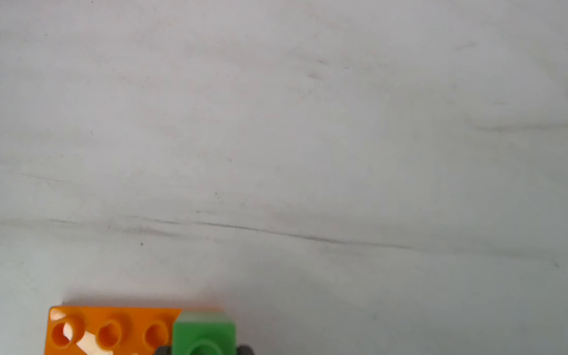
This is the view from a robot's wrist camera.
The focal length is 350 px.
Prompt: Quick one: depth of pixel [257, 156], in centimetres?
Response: 14.9

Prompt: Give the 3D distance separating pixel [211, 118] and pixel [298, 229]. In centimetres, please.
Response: 5.6

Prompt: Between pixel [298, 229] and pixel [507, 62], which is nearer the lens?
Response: pixel [298, 229]

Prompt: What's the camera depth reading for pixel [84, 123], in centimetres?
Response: 13.6

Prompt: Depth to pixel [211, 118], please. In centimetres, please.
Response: 14.9

